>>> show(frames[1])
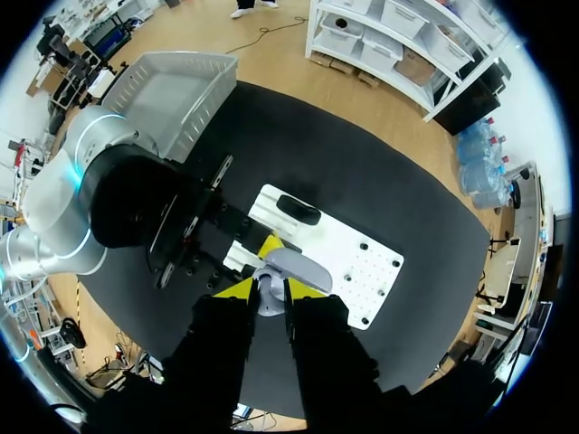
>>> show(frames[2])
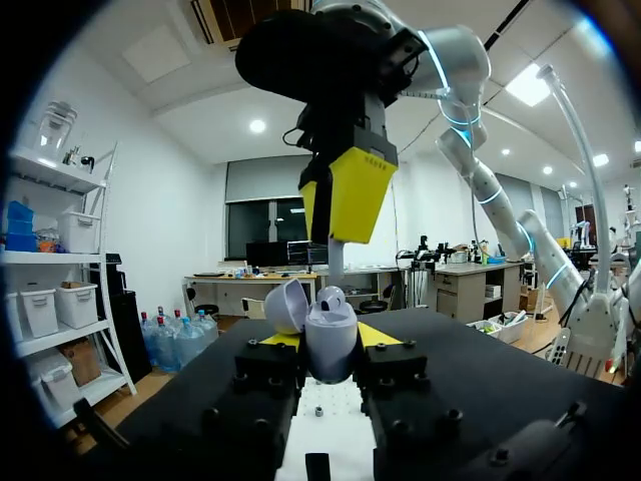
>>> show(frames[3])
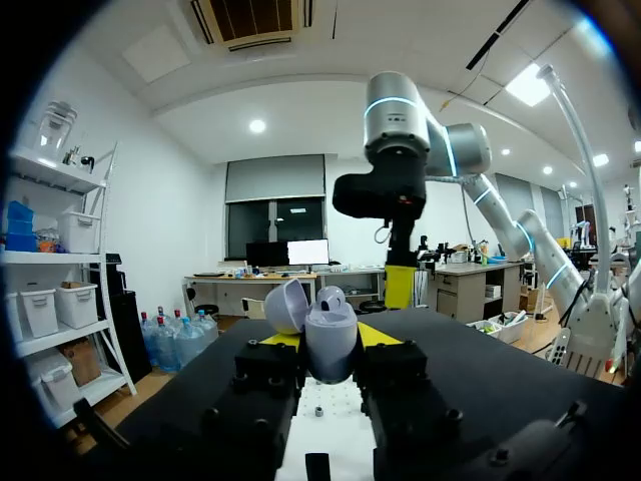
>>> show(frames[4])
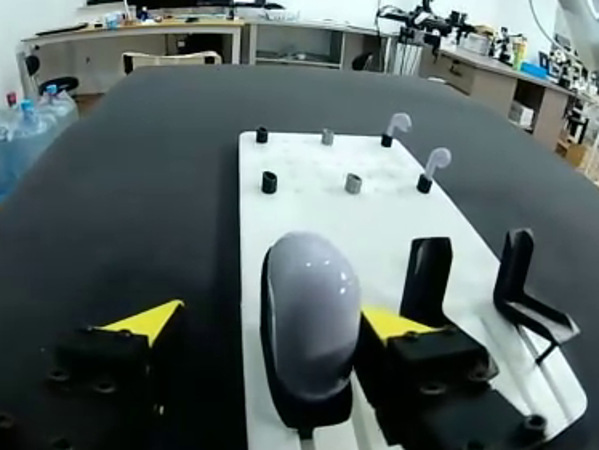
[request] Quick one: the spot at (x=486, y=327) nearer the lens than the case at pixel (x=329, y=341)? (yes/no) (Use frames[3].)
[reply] no
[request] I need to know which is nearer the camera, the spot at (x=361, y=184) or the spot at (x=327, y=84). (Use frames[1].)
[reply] the spot at (x=361, y=184)
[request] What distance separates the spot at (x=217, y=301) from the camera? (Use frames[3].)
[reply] 274.7 cm
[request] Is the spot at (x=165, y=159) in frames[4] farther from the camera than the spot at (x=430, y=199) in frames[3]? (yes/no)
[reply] no
